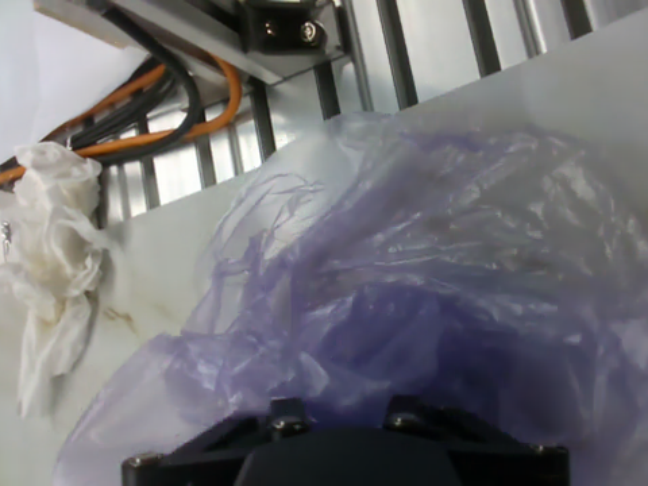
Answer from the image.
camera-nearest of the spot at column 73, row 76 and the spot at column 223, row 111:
The spot at column 223, row 111
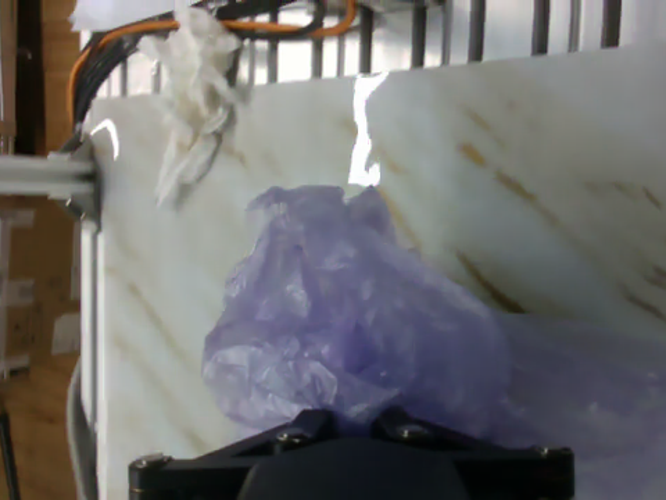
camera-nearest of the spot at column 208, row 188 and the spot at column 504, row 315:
The spot at column 504, row 315
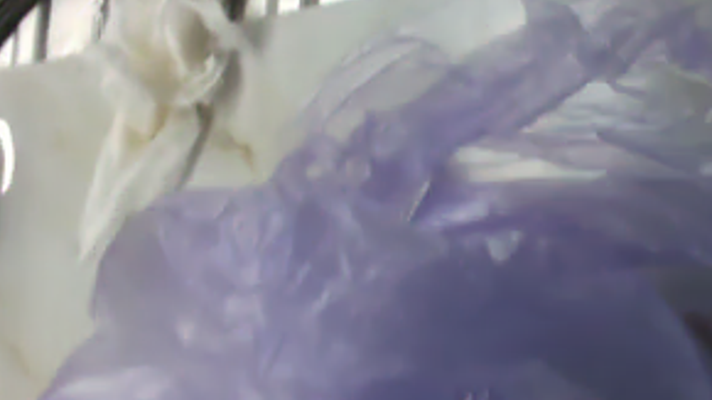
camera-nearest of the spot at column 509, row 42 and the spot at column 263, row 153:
The spot at column 509, row 42
